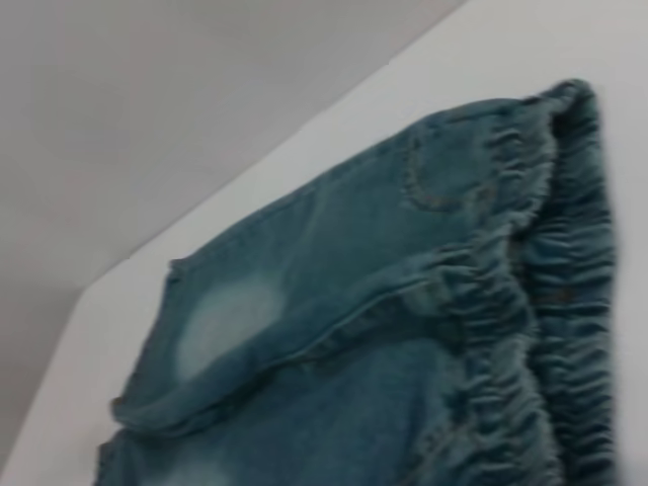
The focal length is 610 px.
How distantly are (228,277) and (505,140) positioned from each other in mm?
320

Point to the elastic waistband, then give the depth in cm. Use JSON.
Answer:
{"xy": [537, 305], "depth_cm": 27.6}

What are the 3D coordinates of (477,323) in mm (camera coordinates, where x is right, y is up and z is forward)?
(68, -37, 286)

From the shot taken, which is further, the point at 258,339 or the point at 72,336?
the point at 72,336

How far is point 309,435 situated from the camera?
0.356 meters

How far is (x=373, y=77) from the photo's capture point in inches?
21.66

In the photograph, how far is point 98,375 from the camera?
0.751 meters

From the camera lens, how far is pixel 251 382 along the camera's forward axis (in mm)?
423

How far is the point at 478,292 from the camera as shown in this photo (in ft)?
0.918

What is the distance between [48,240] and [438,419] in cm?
75.1

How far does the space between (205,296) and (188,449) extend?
16.2cm

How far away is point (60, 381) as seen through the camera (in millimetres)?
872

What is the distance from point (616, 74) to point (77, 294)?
0.923 metres

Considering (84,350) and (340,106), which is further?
(84,350)

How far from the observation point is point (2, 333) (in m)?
1.211

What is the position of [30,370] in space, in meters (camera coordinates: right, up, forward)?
(-0.637, -0.267, 1.318)

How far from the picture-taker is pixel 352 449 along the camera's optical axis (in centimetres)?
32.0

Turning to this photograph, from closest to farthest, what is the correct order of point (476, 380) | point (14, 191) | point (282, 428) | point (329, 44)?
point (476, 380) < point (282, 428) < point (329, 44) < point (14, 191)
